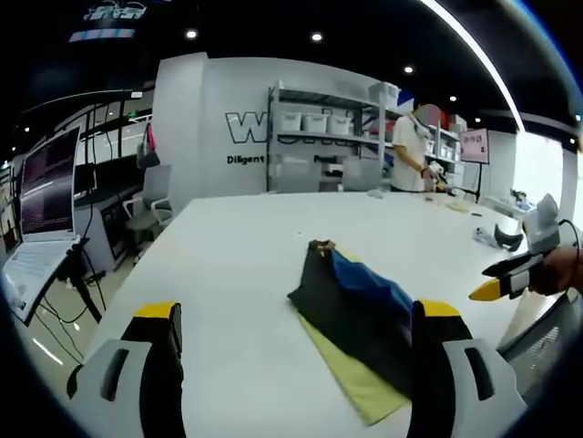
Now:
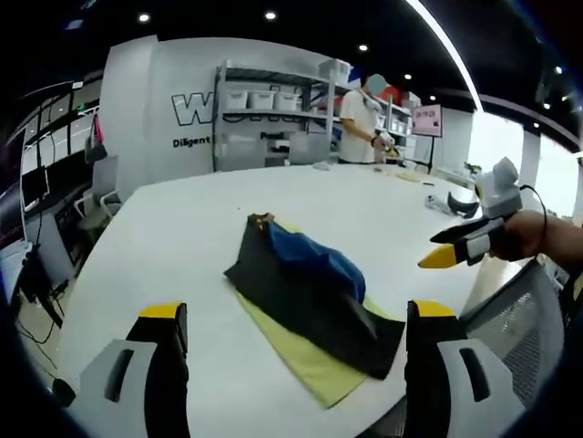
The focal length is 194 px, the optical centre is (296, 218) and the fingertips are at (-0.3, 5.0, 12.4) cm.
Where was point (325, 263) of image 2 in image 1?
[387, 295]
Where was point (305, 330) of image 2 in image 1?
[361, 355]
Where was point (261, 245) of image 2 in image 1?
[323, 272]
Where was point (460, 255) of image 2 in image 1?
[504, 290]
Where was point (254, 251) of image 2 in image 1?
[316, 277]
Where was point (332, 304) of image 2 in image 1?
[390, 334]
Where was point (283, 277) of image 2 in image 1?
[344, 305]
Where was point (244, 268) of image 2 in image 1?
[307, 293]
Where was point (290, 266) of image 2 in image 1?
[351, 295]
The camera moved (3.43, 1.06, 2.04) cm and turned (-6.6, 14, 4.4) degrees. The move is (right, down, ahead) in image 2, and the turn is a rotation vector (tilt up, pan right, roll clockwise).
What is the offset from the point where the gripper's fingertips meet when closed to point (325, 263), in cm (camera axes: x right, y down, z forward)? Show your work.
Same point in image 1: (387, 295)
Lens distortion: too large to triangulate
Estimated depth: about 24.4 cm
Right of the camera: about 3.8 cm
Down from the camera: about 5.7 cm
Offset = (right, down, depth) - fingertips = (3.8, 5.7, 24.4) - (-0.3, 5.0, 12.4) = (4.1, 0.7, 12.0) cm
Between the fingers? no
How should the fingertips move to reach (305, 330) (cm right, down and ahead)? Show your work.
Same point in image 1: (361, 355)
Lens distortion: too large to triangulate
Estimated depth: about 21.4 cm
Right of the camera: about 1.2 cm
Down from the camera: about 14.0 cm
Offset = (right, down, depth) - fingertips = (1.2, 14.0, 21.4) - (-0.3, 5.0, 12.4) = (1.5, 9.0, 9.0) cm
Between the fingers? no
